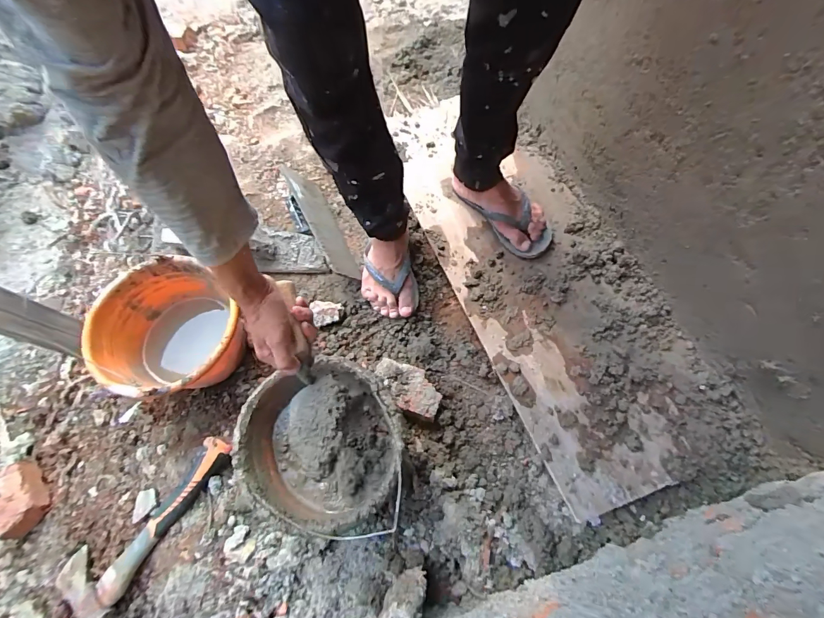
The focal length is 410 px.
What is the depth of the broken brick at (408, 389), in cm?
73.3
